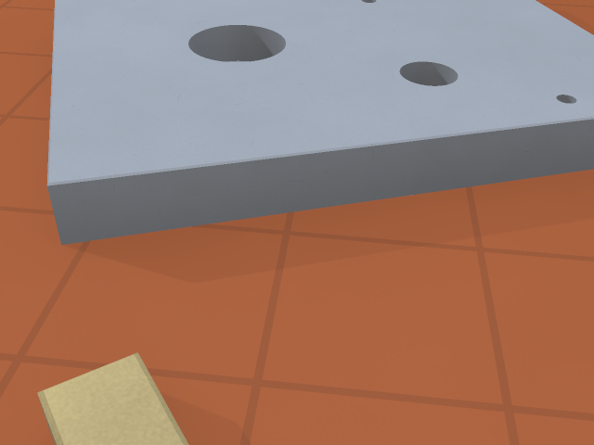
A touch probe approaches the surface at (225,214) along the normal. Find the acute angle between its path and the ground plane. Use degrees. about 0 deg
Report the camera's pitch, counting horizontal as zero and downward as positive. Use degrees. about 37 deg
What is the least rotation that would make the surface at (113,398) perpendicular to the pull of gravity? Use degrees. about 0 deg
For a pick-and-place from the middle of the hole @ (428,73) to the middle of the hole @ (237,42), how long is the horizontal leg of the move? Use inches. about 3 inches
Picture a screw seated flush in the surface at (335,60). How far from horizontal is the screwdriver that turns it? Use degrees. about 90 deg
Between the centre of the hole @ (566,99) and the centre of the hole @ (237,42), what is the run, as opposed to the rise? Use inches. about 4 inches
